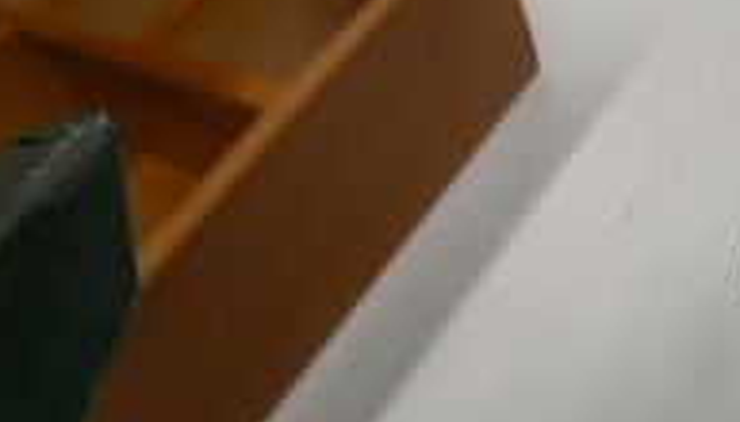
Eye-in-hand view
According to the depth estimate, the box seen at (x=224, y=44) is 22 cm from the camera.
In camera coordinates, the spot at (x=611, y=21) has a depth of 24 cm.
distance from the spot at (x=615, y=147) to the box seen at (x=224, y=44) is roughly 10 cm
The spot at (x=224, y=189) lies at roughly 16 cm from the camera.
